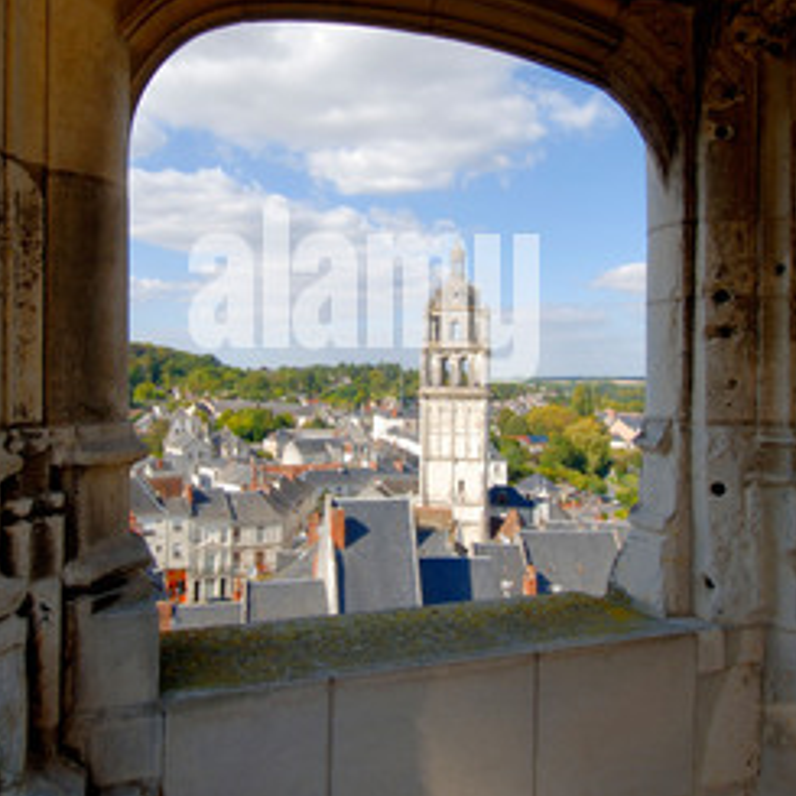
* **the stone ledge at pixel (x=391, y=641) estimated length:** 1.39 m
